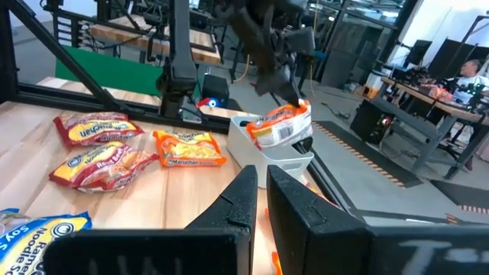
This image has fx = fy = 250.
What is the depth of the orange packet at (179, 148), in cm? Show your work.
Physical size ≈ 13.6 cm
Edges: (157, 148), (218, 148)
Size in pixels = 218 − 157 = 61 px
Depth = focal length × physical size / size in pixels = 250 × 13.6 / 61 = 55.7 cm
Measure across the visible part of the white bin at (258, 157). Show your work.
Physical size ≈ 19.7 cm
Edges: (228, 133), (299, 178)
Size in pixels = √((299 − 228)² + (178 − 133)²) = 84 px
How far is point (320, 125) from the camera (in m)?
3.585
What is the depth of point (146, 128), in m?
0.621
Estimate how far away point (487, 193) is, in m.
2.995
